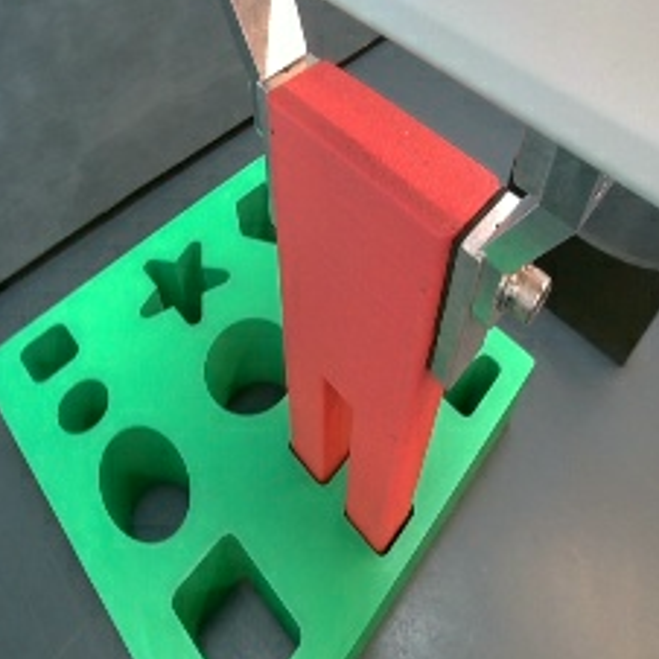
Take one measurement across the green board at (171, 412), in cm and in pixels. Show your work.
Actual size ≈ 23.3 cm
Endpoints: (41, 319), (403, 579)
Apparent size = √((403 − 41)² + (579 − 319)²) = 446 px
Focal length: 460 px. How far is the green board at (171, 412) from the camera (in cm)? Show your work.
Distance = focal length × actual size / apparent size = 460 × 23.3 / 446 = 24.0 cm
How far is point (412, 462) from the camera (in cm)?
17.6
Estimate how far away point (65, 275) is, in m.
0.353
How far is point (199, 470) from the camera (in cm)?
22.7
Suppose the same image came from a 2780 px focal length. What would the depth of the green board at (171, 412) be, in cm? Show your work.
Distance = focal length × actual size / apparent size = 2780 × 23.3 / 446 = 145.2 cm
